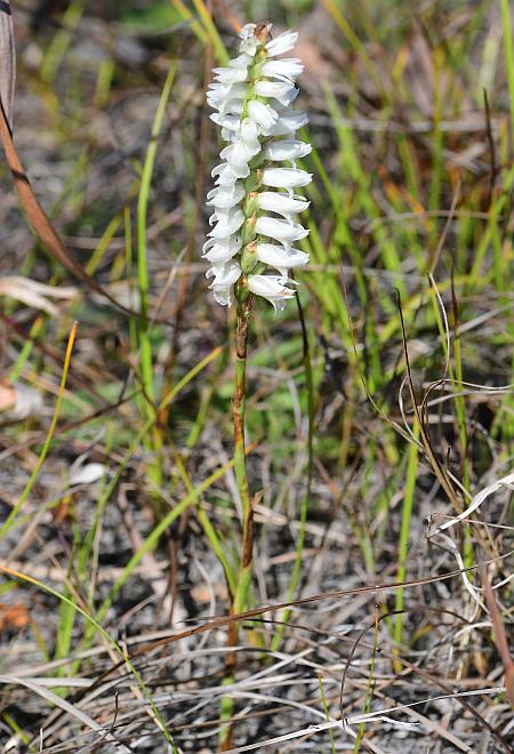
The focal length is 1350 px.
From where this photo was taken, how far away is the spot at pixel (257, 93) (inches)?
11.4 in
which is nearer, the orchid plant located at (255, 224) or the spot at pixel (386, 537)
The orchid plant located at (255, 224)
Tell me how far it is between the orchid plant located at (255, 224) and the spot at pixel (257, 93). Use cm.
3.0 cm
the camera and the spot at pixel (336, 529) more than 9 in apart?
Yes
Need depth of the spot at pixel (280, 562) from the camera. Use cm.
41.8 cm
